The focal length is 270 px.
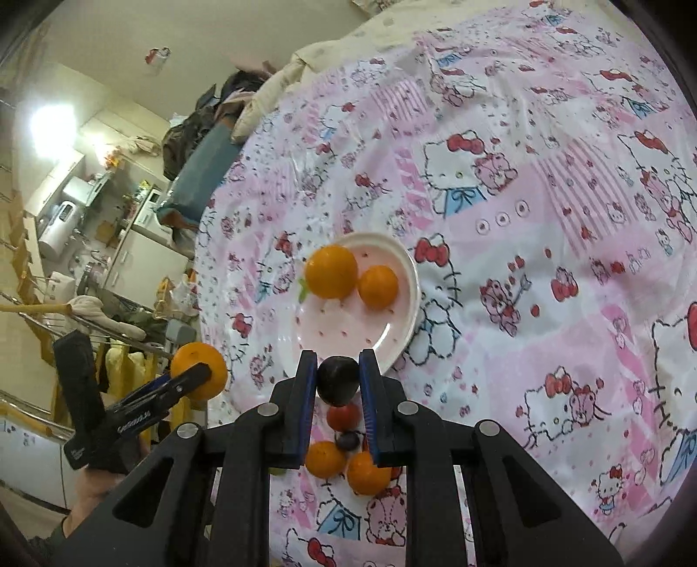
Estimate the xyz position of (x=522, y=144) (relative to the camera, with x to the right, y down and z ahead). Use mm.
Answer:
(192, -153, 200)

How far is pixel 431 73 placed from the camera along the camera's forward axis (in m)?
0.31

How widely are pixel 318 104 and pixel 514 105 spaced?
1.535 feet

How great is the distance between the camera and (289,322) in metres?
0.35

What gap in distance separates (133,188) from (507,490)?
346.4cm

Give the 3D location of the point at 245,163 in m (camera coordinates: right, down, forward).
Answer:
(-0.227, -0.311, 0.581)

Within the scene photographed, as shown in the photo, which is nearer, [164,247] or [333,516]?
[333,516]

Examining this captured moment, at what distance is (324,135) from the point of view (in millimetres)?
482

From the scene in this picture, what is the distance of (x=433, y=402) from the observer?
205mm

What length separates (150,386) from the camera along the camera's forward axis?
234 mm

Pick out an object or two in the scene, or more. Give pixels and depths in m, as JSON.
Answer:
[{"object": "dark plum", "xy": [337, 378], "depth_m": 0.113}, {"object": "dark grape", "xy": [347, 441], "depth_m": 0.238}, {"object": "red fruit", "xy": [343, 416], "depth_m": 0.245}]

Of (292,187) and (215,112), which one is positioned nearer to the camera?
(292,187)

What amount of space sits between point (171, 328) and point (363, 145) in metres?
2.03

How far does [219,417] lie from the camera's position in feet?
1.22

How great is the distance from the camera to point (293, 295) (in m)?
0.37

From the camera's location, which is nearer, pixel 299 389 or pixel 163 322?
pixel 299 389

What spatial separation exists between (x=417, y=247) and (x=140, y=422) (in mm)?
308

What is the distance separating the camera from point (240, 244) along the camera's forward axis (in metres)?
0.54
